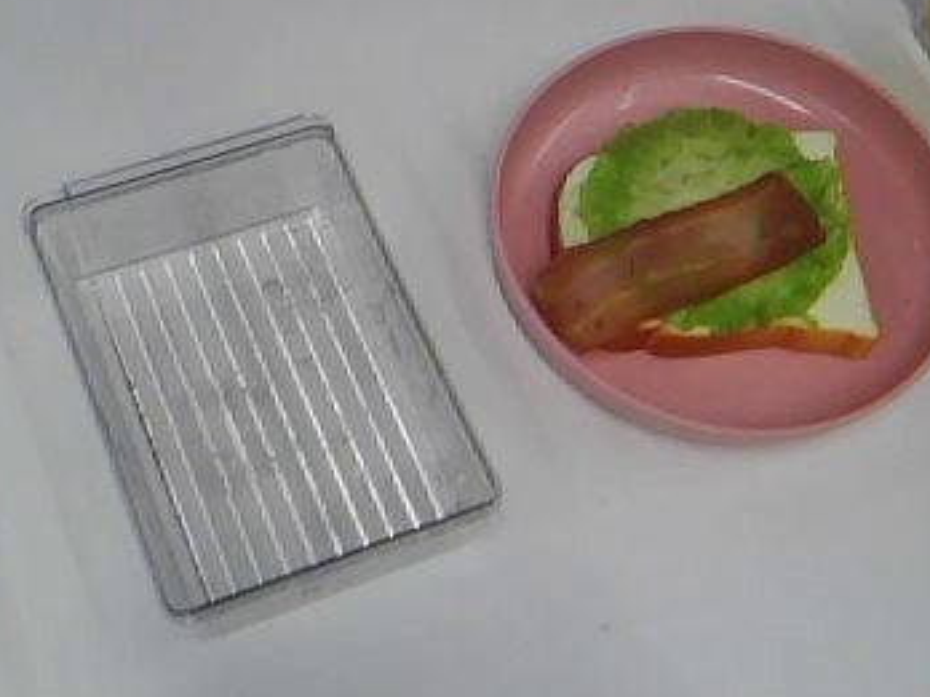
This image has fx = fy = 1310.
Suppose the image is cut in two down the middle and only the left piece is saved. Is the bacon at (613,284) in the saved piece?

No

Is the plate at (904,198) closer to the image's right edge than to its left edge?

Yes

After turning this image 90 degrees to the right, is the bacon in the bottom or top half?

Bottom

